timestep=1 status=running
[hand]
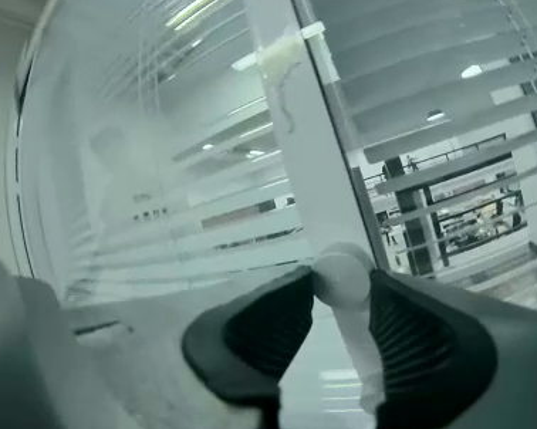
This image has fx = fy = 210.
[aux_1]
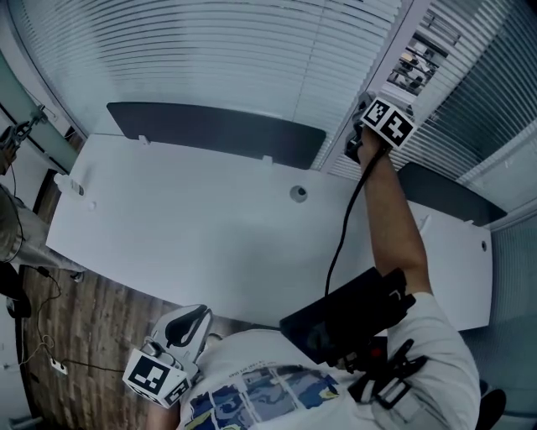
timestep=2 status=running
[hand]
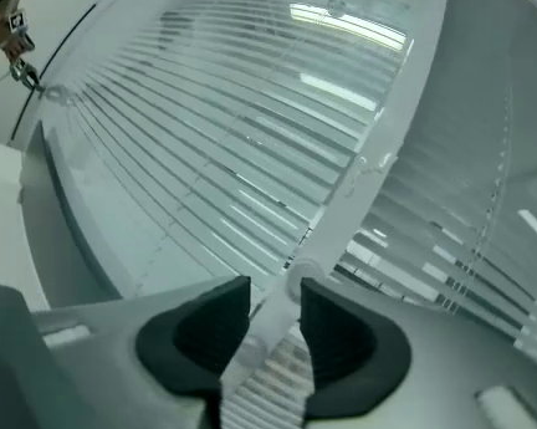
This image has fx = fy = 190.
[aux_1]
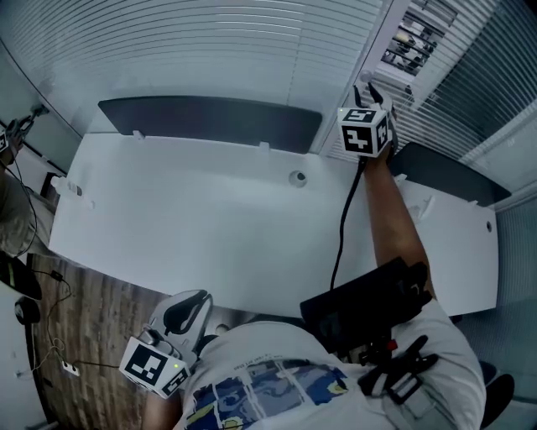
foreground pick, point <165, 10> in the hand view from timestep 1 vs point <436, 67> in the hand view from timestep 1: point <436, 67> in the hand view from timestep 1
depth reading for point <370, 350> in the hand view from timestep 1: 12.1 centimeters
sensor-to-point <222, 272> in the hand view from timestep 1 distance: 19.5 centimeters
